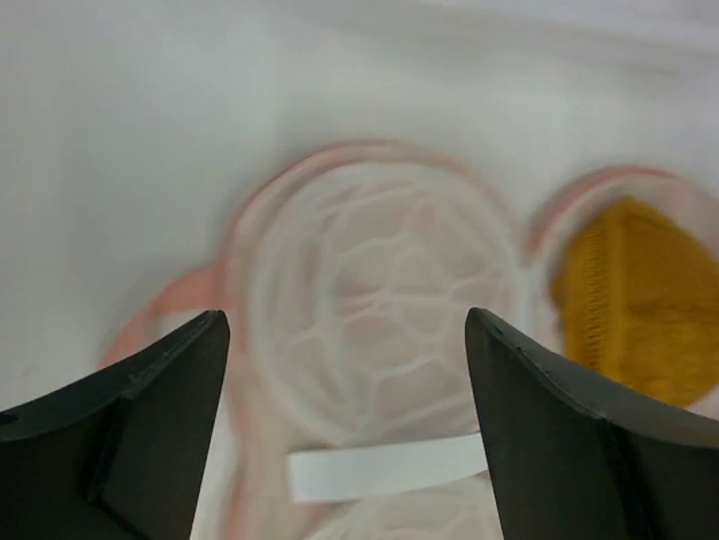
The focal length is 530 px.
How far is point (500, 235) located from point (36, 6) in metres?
0.270

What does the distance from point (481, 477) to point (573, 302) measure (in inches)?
4.53

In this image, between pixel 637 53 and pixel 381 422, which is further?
pixel 637 53

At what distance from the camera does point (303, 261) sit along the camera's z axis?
0.902ft

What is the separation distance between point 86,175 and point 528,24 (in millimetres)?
276

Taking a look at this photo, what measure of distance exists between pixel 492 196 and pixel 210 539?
0.794ft

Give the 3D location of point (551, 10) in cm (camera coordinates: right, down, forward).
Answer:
(12.4, -16.8, 33.6)

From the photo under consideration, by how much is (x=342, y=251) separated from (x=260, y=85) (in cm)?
9.9

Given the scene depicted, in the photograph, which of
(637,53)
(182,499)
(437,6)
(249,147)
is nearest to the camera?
(182,499)

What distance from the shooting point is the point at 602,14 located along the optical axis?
35.0cm

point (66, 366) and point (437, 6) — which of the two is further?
point (437, 6)

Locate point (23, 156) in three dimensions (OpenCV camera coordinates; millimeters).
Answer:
(-157, -53, 236)

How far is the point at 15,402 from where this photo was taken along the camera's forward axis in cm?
23.3

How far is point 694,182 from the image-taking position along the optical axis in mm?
372

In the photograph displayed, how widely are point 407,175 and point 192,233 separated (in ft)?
0.388

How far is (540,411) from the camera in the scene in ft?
0.309

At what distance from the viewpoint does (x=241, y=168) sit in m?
0.268

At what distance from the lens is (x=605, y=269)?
31.3 centimetres

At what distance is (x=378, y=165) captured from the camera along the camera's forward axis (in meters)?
0.282

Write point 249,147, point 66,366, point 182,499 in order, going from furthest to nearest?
1. point 249,147
2. point 66,366
3. point 182,499

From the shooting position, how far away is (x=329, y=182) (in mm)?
274

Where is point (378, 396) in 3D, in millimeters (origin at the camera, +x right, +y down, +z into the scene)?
(10, 68, 284)

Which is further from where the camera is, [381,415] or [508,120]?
[508,120]
